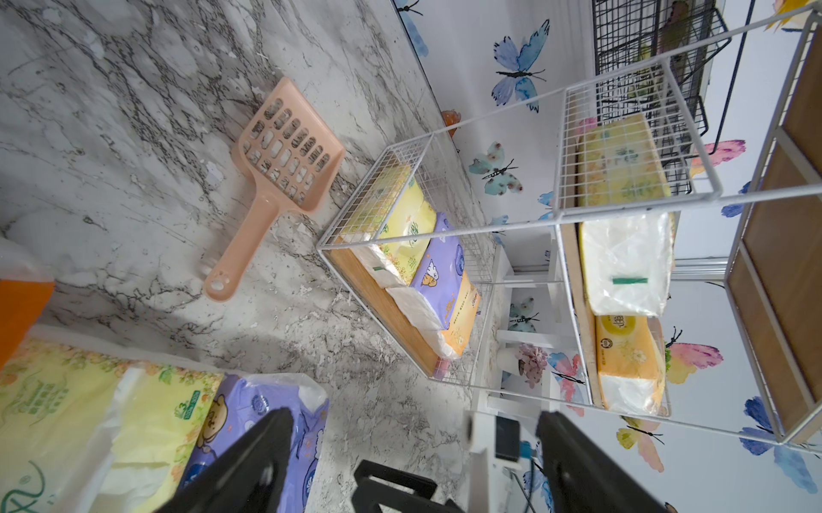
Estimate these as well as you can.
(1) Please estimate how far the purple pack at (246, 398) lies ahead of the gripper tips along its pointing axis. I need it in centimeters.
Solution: Still 8.1 cm.
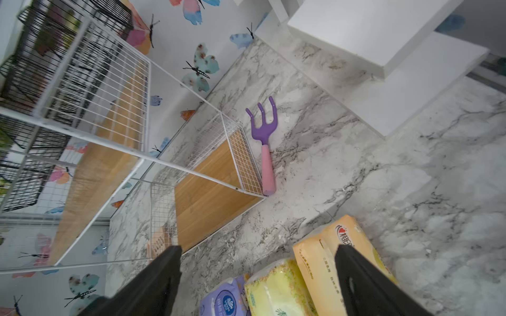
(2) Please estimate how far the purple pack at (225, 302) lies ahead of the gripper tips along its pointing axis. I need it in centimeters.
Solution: Still 9.7 cm.
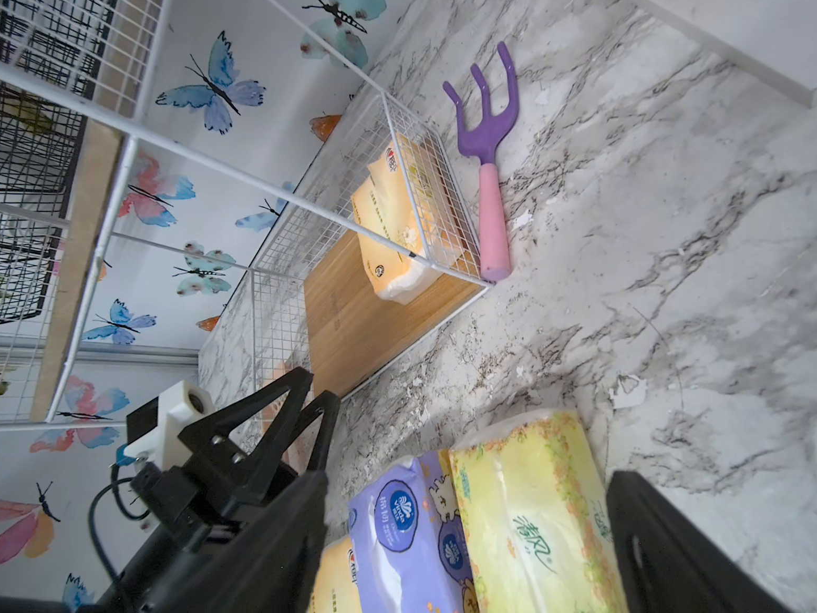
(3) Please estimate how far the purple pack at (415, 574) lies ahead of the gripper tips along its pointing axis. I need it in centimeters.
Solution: Still 7.6 cm.
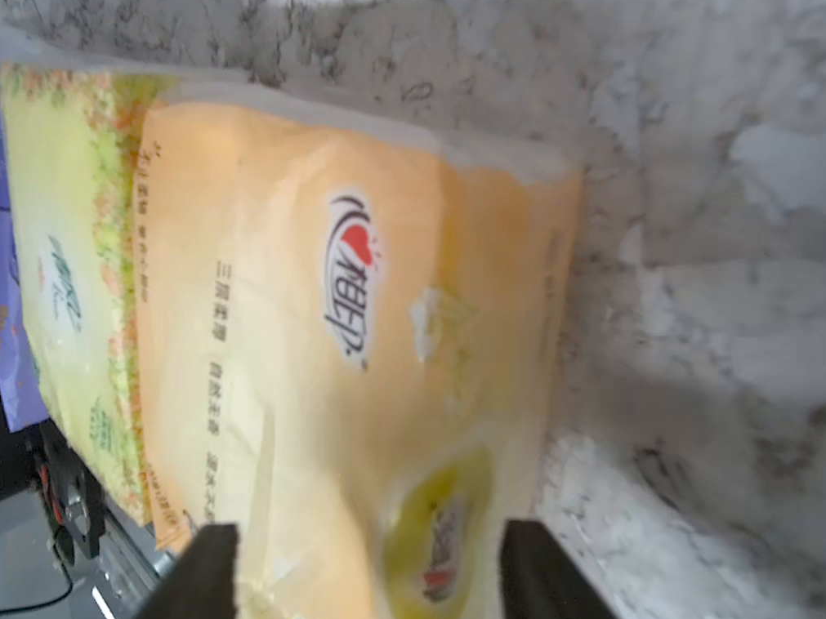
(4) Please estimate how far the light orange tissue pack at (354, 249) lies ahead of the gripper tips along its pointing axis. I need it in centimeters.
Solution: Still 1.5 cm.
